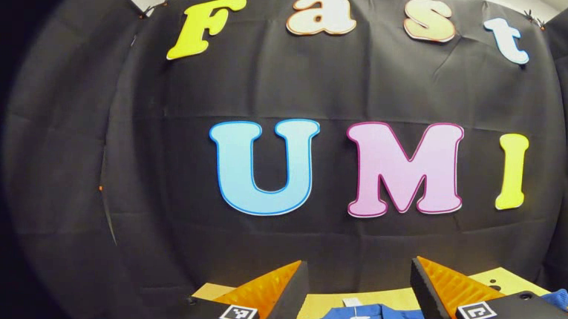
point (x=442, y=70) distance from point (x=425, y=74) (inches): 2.6
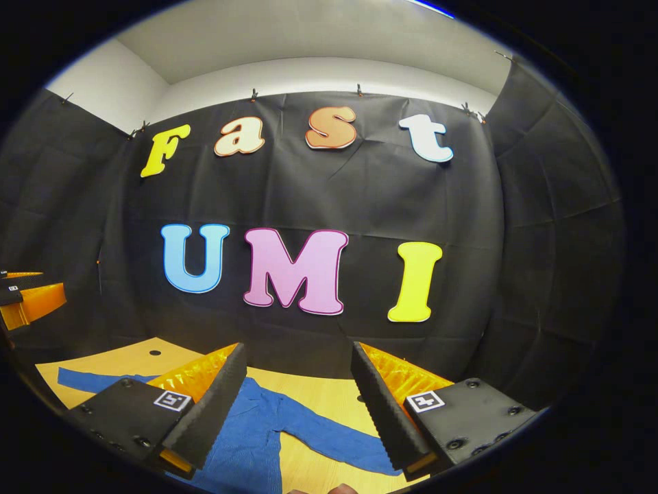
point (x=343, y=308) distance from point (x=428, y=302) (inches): 11.4
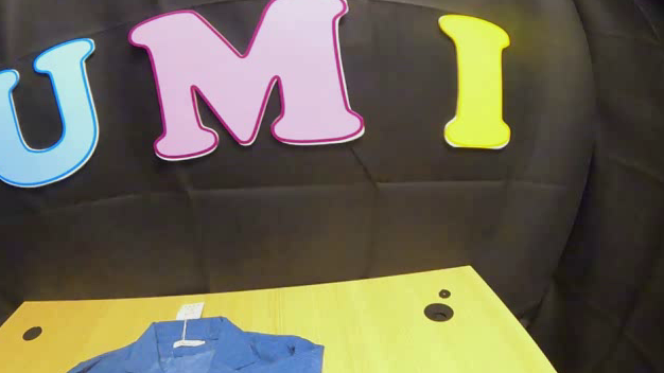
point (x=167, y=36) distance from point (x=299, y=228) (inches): 17.7
